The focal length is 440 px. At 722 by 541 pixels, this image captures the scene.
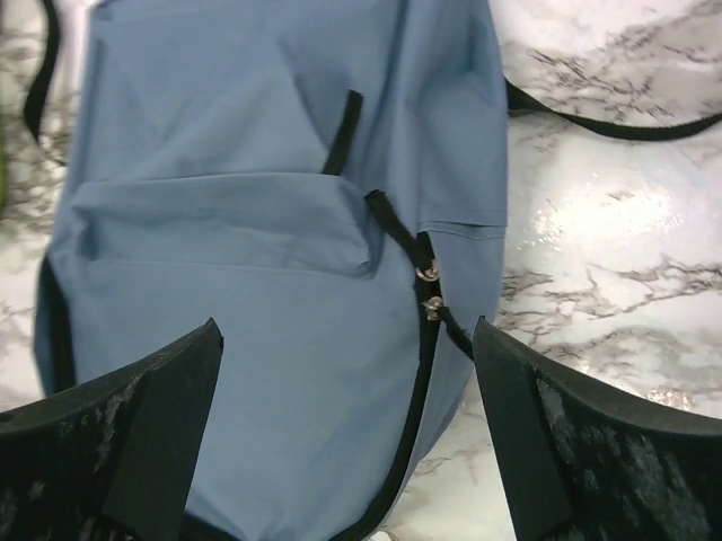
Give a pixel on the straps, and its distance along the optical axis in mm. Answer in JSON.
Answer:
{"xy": [632, 129], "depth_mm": 278}

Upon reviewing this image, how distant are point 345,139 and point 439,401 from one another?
0.144 metres

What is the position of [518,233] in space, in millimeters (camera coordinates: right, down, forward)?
(105, -27, 302)

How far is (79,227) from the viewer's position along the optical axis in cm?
29.7

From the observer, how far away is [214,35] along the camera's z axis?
0.931 feet

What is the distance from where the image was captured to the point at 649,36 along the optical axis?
275mm

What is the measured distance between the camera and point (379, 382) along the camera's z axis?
9.33 inches

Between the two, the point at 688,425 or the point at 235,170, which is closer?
the point at 688,425

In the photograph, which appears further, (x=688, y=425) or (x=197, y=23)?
(x=197, y=23)

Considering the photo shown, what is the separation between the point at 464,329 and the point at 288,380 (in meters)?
0.105

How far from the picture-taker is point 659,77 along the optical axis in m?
0.273

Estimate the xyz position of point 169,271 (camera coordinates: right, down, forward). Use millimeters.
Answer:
(-127, -1, 288)

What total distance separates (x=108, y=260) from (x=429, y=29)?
0.259 metres

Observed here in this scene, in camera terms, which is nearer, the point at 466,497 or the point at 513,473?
the point at 513,473

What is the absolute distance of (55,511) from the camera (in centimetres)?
6.9

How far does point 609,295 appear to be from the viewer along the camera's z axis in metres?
0.283

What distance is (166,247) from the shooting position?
11.34 inches

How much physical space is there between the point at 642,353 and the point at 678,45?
19.2 cm
